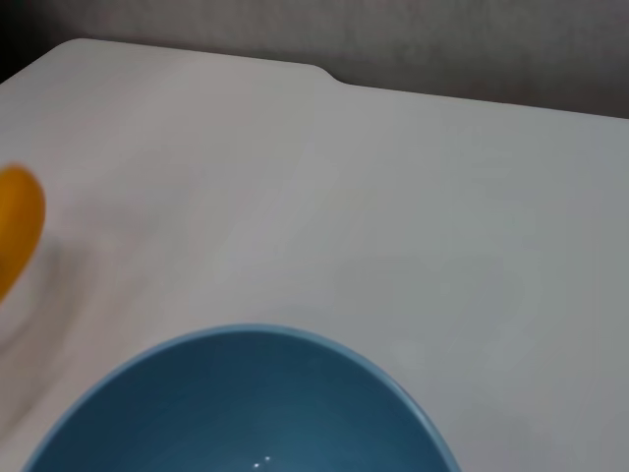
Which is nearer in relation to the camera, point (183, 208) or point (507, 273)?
point (507, 273)

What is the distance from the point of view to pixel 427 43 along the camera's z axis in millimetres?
531

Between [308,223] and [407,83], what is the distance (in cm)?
21.8

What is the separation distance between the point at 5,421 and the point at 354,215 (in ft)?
0.837

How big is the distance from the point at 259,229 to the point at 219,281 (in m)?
0.054

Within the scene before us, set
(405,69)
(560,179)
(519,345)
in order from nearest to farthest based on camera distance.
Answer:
(519,345) < (560,179) < (405,69)

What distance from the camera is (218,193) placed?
0.482 m

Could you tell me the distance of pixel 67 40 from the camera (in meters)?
0.852

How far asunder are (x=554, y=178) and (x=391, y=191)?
4.41 inches

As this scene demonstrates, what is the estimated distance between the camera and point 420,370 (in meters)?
0.322

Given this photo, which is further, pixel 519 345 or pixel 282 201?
pixel 282 201

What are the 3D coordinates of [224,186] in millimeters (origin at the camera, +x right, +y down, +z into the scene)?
(-79, -42, 488)

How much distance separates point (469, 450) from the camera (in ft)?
0.932

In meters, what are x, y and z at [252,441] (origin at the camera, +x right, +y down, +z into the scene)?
(-0.032, 0.095, 0.280)

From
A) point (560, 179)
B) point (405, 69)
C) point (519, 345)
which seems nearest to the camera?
point (519, 345)

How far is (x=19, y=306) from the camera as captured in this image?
1.409 feet

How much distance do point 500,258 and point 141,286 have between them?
24.2 cm

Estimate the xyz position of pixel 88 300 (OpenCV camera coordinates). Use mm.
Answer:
(-162, 44, 418)

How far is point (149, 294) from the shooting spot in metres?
0.409

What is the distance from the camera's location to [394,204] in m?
0.427

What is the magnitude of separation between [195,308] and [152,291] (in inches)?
1.58

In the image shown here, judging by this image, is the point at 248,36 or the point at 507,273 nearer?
the point at 507,273

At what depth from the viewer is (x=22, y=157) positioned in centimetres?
59.8
